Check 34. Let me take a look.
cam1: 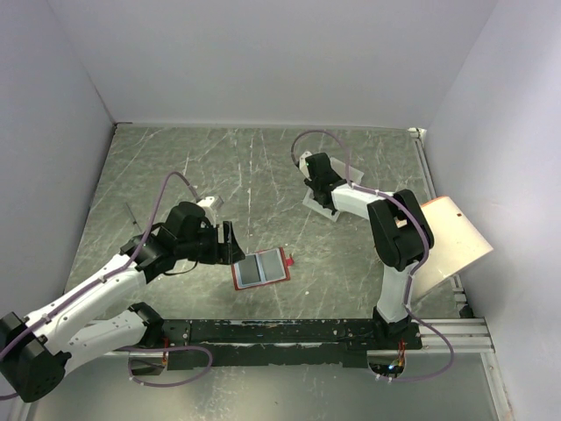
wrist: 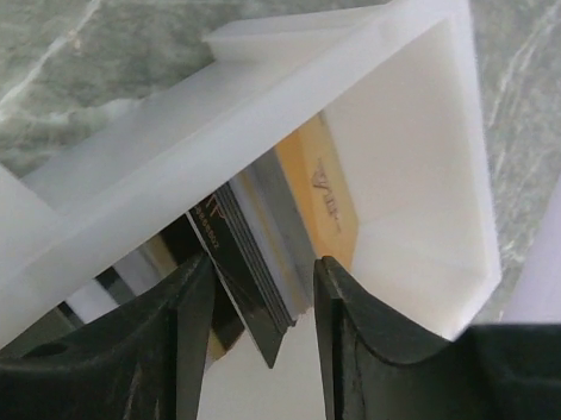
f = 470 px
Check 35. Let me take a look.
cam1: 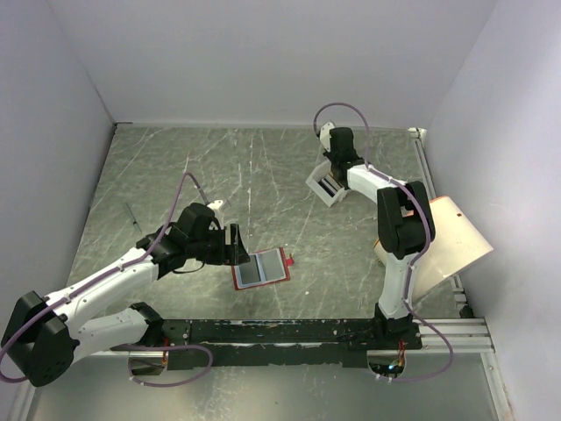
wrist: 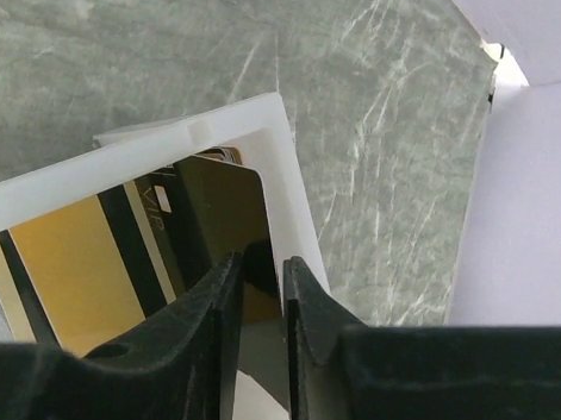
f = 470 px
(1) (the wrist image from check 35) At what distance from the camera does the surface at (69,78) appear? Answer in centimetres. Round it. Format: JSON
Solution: {"estimate_cm": 19}
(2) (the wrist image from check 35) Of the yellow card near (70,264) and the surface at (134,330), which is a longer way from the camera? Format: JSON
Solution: {"estimate": "yellow card near (70,264)"}
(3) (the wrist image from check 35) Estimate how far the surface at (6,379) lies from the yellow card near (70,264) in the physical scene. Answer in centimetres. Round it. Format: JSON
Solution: {"estimate_cm": 16}
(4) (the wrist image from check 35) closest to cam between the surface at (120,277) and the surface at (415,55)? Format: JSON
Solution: {"estimate": "surface at (120,277)"}
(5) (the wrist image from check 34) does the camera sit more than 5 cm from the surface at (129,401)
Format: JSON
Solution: {"estimate": true}
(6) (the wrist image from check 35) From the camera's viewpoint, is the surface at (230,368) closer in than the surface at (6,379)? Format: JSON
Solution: {"estimate": false}
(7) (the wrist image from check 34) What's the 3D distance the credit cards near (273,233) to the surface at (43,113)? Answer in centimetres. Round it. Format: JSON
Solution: {"estimate_cm": 8}
